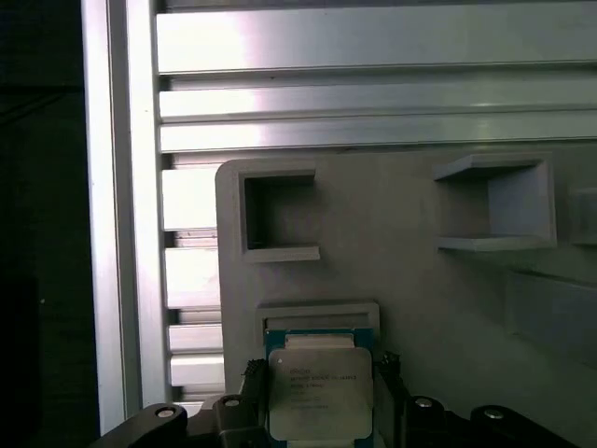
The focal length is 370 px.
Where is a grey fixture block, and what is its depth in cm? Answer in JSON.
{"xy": [500, 191], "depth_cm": 17.1}
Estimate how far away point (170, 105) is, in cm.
18.9
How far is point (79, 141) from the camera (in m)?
1.02
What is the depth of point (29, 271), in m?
1.03
